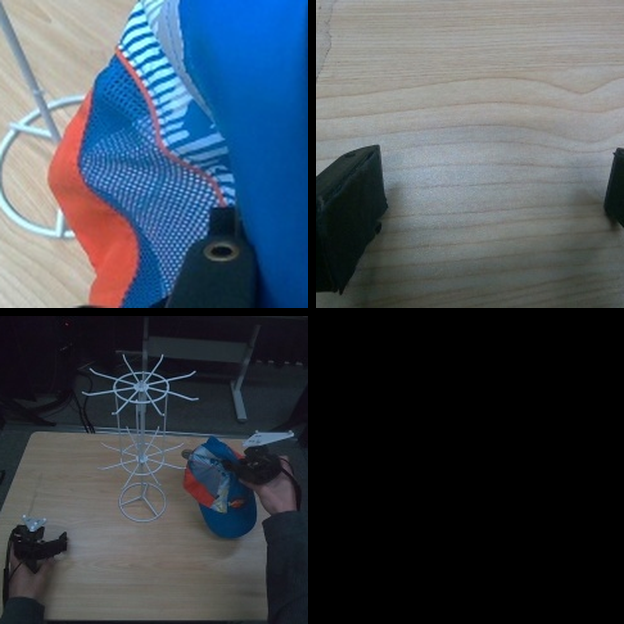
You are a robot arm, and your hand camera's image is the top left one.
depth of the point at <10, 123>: 40.0 centimetres
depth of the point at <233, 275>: 6.5 centimetres
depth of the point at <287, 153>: 7.7 centimetres
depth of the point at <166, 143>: 11.5 centimetres
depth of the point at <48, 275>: 32.0 centimetres
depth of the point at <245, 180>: 8.0 centimetres
